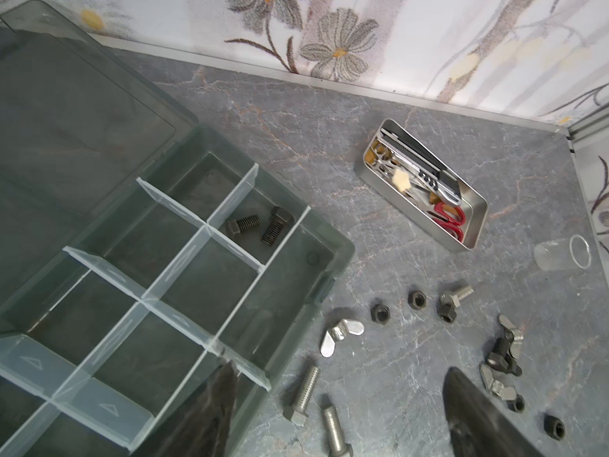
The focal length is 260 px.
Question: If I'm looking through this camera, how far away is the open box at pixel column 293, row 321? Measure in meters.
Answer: 0.288m.

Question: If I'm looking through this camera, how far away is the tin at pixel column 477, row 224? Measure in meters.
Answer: 0.388m.

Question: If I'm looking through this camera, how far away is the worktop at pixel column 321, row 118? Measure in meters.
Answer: 0.361m.

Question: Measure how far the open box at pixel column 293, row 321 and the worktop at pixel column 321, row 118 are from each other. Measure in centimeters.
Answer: 25.0cm.

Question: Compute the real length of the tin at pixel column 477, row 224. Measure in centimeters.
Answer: 20.4cm.

